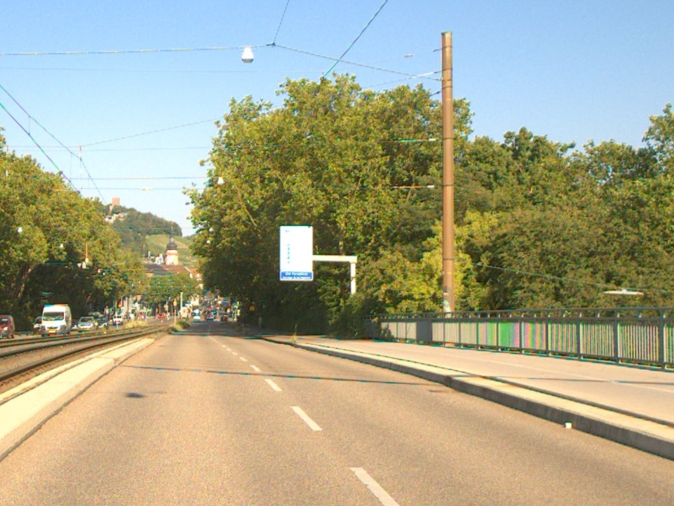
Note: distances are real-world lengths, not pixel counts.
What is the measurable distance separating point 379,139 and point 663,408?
5372 centimetres

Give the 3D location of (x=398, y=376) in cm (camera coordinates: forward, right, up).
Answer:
(2329, 125, -240)

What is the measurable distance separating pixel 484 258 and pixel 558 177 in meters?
8.08

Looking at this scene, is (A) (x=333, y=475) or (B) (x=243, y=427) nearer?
(A) (x=333, y=475)

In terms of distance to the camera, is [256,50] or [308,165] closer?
[256,50]

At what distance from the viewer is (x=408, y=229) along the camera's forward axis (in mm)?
70742

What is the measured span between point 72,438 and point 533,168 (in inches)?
2366

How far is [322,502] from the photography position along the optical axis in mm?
8218

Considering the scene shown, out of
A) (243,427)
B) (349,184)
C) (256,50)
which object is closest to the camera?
(243,427)

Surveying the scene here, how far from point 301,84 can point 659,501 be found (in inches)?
2582

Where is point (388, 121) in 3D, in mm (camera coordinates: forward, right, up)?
(72320, 3206, 7895)

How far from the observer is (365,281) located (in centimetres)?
6003

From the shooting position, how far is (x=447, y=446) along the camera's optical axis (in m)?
11.8

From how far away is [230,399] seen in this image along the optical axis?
16791 mm

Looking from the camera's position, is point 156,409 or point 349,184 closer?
point 156,409

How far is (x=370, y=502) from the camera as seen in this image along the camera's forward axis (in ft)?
27.6

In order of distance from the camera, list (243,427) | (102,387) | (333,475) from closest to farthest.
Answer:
(333,475) < (243,427) < (102,387)

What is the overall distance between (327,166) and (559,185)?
16282 millimetres

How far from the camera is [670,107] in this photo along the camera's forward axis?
194 ft

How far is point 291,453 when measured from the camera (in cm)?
1090

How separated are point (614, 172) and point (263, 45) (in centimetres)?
3422

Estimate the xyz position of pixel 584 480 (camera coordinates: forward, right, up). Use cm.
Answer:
(976, 207, -182)

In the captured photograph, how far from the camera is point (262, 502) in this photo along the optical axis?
26.9 feet
